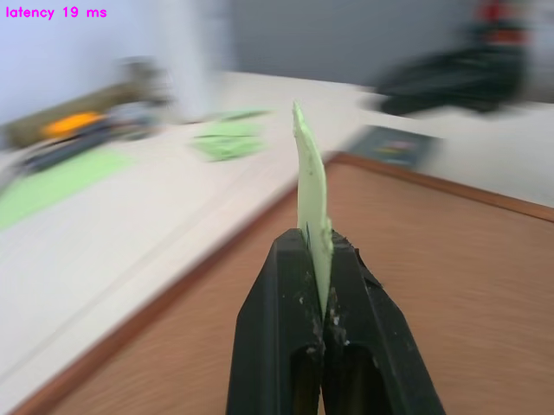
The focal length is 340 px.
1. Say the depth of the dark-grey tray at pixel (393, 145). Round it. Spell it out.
Forty-four centimetres.
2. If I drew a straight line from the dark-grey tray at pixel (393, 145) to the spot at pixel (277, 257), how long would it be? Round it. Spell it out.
Forty-one centimetres.
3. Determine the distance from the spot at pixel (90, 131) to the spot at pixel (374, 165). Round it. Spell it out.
Forty-seven centimetres.
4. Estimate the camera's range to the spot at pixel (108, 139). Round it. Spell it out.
Fifty-five centimetres.
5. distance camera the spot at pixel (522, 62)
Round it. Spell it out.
Twenty-three centimetres.
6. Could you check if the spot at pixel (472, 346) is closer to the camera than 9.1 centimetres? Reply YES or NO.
NO.
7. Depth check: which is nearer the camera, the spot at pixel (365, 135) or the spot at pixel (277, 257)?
The spot at pixel (277, 257).
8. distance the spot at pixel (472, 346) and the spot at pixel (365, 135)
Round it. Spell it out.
Thirty-three centimetres.
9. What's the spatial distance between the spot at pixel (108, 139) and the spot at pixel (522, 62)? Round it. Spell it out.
Fifty-five centimetres.
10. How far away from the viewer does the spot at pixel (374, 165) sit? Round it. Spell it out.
Thirty-nine centimetres.
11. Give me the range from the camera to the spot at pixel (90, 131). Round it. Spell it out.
Fifty-seven centimetres.
